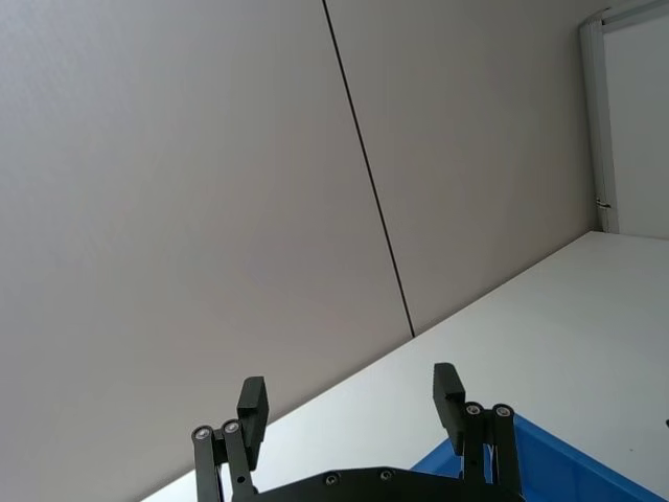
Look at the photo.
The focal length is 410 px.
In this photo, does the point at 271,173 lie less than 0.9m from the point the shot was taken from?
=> yes
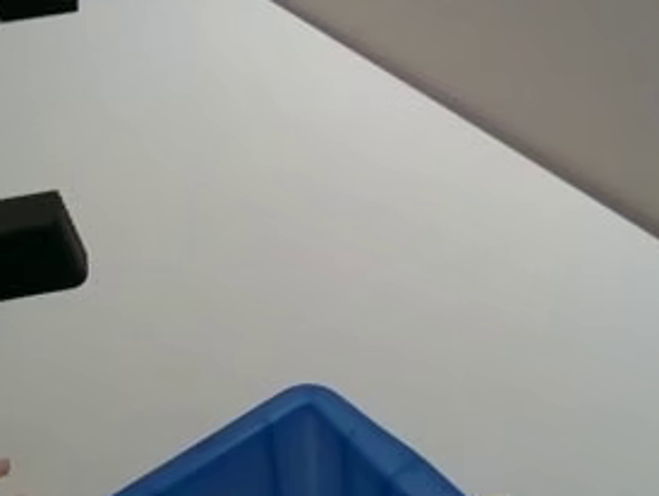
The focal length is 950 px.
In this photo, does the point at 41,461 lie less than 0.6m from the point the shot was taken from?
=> yes
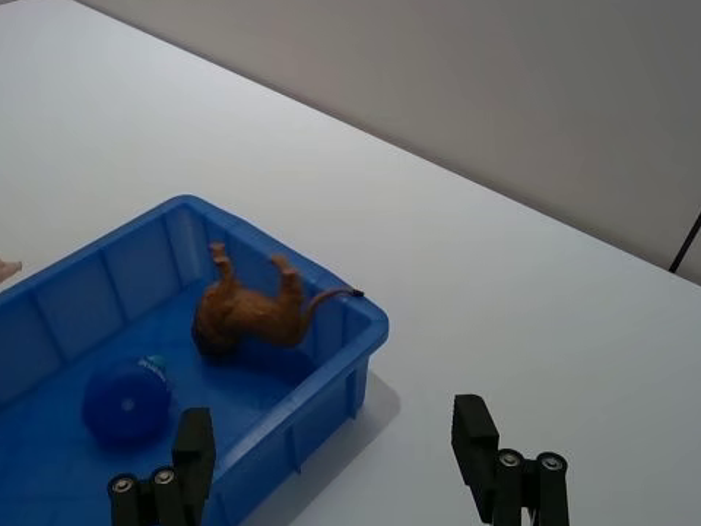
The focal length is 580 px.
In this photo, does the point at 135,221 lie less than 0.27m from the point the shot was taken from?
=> no
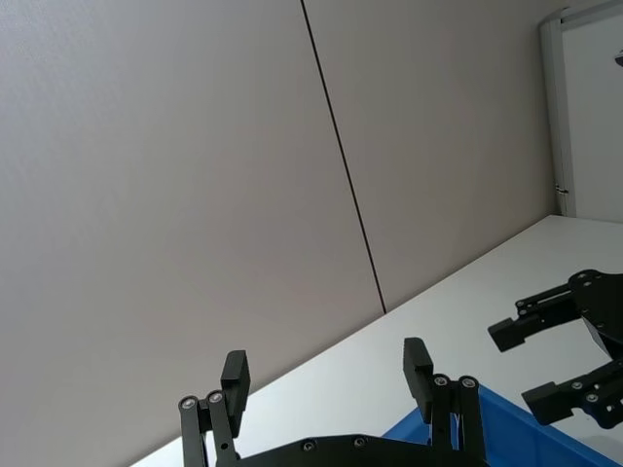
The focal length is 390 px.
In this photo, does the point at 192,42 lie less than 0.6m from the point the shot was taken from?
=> yes
